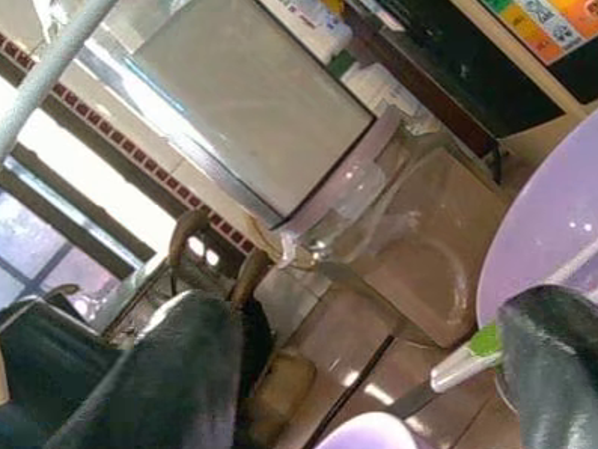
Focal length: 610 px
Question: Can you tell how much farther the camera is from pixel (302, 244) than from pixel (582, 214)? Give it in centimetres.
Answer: about 14.7 cm

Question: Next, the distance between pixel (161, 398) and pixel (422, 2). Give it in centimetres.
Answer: about 36.2 cm

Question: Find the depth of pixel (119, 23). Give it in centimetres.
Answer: about 39.0 cm

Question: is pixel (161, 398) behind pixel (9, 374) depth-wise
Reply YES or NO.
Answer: NO

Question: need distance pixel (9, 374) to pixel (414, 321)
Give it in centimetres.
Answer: about 26.7 cm

